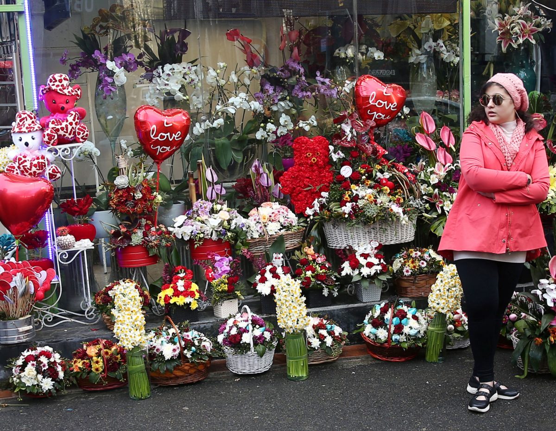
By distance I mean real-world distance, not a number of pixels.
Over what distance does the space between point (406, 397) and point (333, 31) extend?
3.16m

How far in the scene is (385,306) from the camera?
4996 millimetres

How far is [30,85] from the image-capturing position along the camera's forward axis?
527 cm

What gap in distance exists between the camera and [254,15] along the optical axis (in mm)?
5926

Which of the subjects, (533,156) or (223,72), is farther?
(223,72)

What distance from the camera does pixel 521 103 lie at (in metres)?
3.99

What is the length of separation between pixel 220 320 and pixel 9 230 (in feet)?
4.99

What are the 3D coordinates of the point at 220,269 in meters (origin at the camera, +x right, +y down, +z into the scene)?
(-0.40, 0.37, 5.07)

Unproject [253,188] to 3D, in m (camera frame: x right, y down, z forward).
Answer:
(-0.19, -0.21, 5.73)

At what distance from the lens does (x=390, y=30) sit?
6.21m

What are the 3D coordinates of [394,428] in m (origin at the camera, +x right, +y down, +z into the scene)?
(0.62, 1.14, 3.89)

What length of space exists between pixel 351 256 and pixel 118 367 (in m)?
1.82

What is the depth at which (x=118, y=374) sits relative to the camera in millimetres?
4516

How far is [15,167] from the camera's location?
477 centimetres

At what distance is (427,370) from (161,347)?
1.71 meters

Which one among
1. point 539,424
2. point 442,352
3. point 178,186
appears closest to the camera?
point 539,424

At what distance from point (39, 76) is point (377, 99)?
259cm

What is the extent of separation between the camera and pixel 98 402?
443cm

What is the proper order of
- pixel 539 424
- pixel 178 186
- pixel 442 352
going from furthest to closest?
pixel 178 186 → pixel 442 352 → pixel 539 424

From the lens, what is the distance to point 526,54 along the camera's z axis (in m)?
6.39

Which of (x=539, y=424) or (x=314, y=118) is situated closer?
(x=539, y=424)

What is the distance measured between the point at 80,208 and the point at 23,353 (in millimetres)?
1133

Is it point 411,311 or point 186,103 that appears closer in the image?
point 411,311
